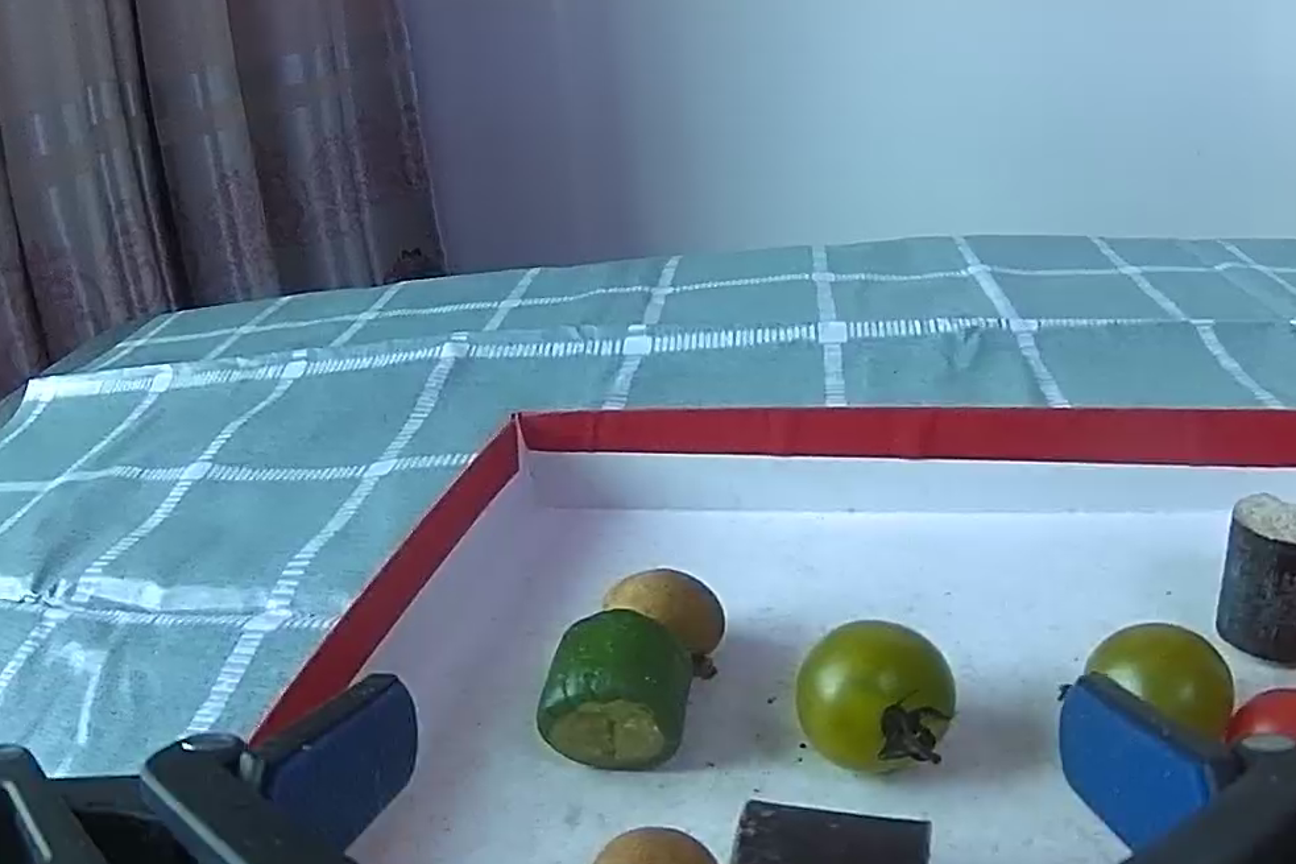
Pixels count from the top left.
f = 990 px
Input: If the picture were rotated 90 degrees to the right, would the dark cut cylinder at (1283, 570) sit above or below the cherry tomato at (873, 683)?
Output: below
Input: Trading the positions of the dark cut cylinder at (1283, 570) and the cherry tomato at (873, 683), which of them, the cherry tomato at (873, 683) or the dark cut cylinder at (1283, 570), moves to the right?
Output: the cherry tomato
